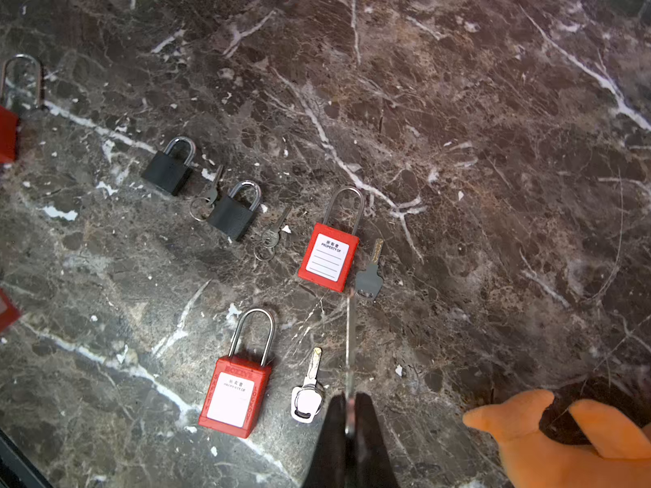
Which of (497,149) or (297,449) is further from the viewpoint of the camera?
(497,149)

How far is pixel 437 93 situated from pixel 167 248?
29.1 cm

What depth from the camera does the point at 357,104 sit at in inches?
10.79

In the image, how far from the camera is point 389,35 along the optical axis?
288 millimetres

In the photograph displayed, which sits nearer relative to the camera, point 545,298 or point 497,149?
point 545,298

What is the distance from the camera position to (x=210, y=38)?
297 millimetres

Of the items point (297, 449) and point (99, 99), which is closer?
point (297, 449)

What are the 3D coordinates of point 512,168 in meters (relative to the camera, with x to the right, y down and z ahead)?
(0.181, -0.067, 0.252)

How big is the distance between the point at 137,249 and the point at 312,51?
0.24 m

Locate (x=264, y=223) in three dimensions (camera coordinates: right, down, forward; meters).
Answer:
(-0.054, -0.017, 0.256)

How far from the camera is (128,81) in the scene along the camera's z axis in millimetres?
292

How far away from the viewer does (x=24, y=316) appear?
251 mm

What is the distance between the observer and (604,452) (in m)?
0.17

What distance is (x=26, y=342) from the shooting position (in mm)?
246

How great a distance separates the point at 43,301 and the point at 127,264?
0.07 m

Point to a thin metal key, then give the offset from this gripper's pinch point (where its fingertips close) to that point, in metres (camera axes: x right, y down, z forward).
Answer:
(348,338), offset (0.014, 0.021, 0.135)

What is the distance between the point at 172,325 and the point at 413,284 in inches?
8.20

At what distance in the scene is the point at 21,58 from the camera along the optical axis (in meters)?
0.30
